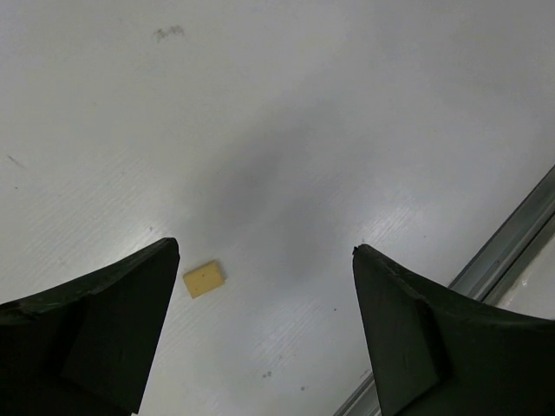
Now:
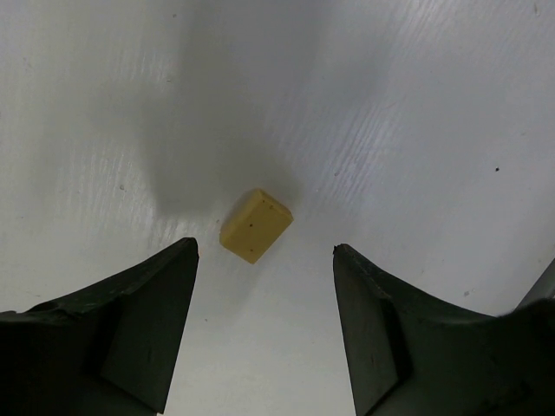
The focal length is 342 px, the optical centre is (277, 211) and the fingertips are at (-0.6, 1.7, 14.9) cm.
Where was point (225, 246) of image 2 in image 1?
[184, 282]
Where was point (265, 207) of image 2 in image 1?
[214, 270]
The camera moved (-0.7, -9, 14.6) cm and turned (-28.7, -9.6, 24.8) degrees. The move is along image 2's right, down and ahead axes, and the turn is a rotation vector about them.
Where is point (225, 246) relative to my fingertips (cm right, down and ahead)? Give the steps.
Match in image 1: (184, 282)
Lens distortion: small
With the camera's turn undone = (184, 282) rotated by (28.7, 9.6, -24.8) degrees = (243, 132)
Shift in y = 132 - 246 = -114 px
Pixels from centre = 132 - 211 = -79 px
Depth = (focal length * move down - pixels from centre * move ahead) / shift = (342 * (-9) - (-79) * 14.6) / (-114) = (-3078 - (-1153.4)) / (-114) = -1924.6 / (-114) = 16.9 cm
Right of the camera = (x - centre x) * depth / focal length = (225 - 277) * 16.9 / 342 = -2.6 cm
Down from the camera = (y - centre y) * depth / focal length = (246 - 211) * 16.9 / 342 = 1.7 cm
From the fingertips = (right, down, depth) - fingertips = (-2.6, 1.7, 16.9) - (-0.6, 1.7, 14.9) = (-2.0, 0.0, 2.0) cm
If I closed now, would that point be between the fingertips? maybe
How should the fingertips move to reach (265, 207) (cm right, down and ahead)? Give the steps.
Match in image 1: (214, 270)
Lens distortion: small
With the camera's turn undone = (214, 270) rotated by (28.7, 9.6, -24.8) degrees = (264, 109)
Shift in y = 109 - 207 = -98 px
Pixels from centre = 109 - 211 = -102 px
Depth = (focal length * move down - pixels from centre * move ahead) / shift = (342 * (-9) - (-102) * 14.6) / (-98) = (-3078 - (-1489.2)) / (-98) = -1588.8 / (-98) = 16.2 cm
Right of the camera = (x - centre x) * depth / focal length = (265 - 277) * 16.2 / 342 = -0.6 cm
Down from the camera = (y - centre y) * depth / focal length = (207 - 211) * 16.2 / 342 = -0.2 cm
From the fingertips = (right, down, depth) - fingertips = (-0.6, -0.2, 16.2) - (-0.6, 1.7, 14.9) = (0.0, -1.9, 1.3) cm
If I closed now, would that point be between the fingertips? no
